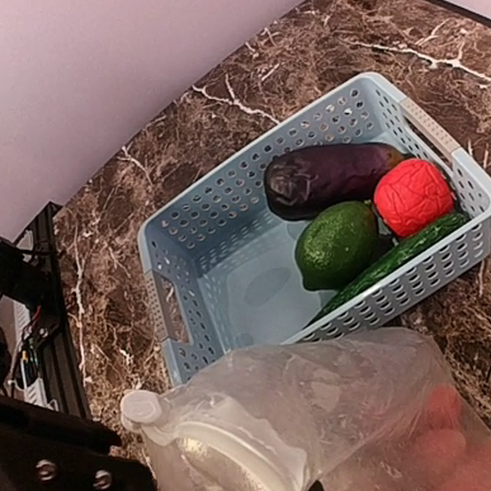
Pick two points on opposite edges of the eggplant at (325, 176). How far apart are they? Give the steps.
True size ≈ 13.4 cm
Edges: (266, 196), (400, 152)
Apparent size = sqrt((400 - 266)^2 + (196 - 152)^2) = 141 px
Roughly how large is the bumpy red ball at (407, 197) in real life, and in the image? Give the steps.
True size ≈ 6.2 cm
Edges: (380, 215), (441, 176)
Apparent size = sqrt((441 - 380)^2 + (215 - 176)^2) = 72 px
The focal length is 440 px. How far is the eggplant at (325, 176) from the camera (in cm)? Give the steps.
Distance from the camera = focal length * true size / apparent size = 440 * 13.4 / 141 = 41.8 cm
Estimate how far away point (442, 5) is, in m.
0.520
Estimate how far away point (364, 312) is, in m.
0.330
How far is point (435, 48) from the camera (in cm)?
48.4
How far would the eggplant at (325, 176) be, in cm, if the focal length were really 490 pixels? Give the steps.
Distance from the camera = focal length * true size / apparent size = 490 * 13.4 / 141 = 46.6 cm
